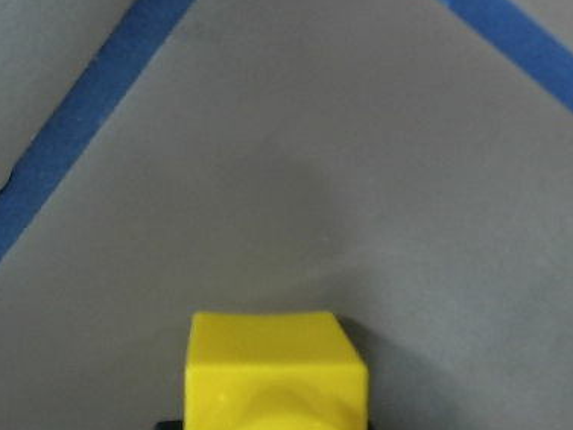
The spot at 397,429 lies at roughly 16.6 centimetres from the camera.
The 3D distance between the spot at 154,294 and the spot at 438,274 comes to 6.4 centimetres.
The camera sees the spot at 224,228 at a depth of 15.4 centimetres.
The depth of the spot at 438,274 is 16.3 centimetres.
